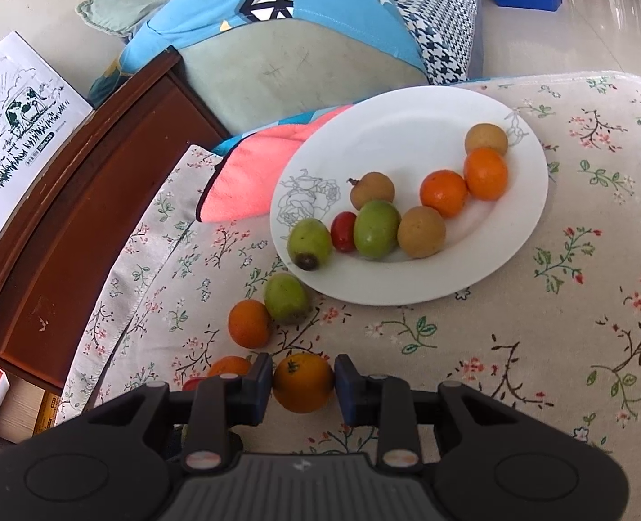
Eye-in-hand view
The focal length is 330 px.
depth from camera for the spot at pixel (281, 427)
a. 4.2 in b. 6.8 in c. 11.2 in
b. 6.8 in
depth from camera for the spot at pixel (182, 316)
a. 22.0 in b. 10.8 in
b. 10.8 in
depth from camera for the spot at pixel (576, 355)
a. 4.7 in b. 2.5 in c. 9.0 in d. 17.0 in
a. 4.7 in
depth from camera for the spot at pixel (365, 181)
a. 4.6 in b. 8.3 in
b. 8.3 in
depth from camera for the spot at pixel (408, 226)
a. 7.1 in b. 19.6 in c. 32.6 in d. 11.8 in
a. 7.1 in
